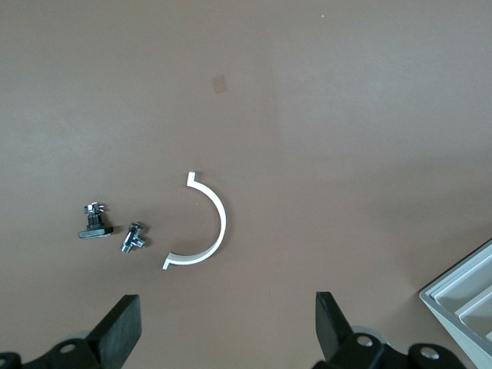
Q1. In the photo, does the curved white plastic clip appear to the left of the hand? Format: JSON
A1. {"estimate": true}

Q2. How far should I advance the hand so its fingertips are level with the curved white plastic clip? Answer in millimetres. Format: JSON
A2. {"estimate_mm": 396}

